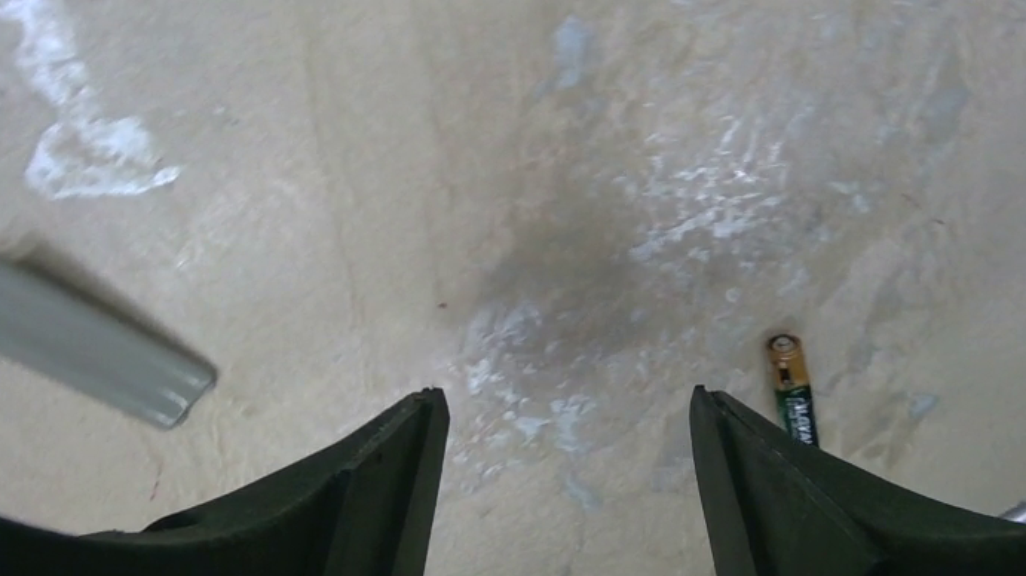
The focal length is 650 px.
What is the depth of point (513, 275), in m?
0.170
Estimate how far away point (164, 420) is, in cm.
17.1
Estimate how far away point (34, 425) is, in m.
0.170
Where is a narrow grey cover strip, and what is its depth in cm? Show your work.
Pixel: (77, 342)
Edges: (51, 377), (90, 292)
Apparent size = sqrt((90 - 51)^2 + (377 - 292)^2) = 94 px
Actual size: about 2.3 cm
Depth = focal length * actual size / apparent size = 650 * 2.3 / 94 = 15.9 cm
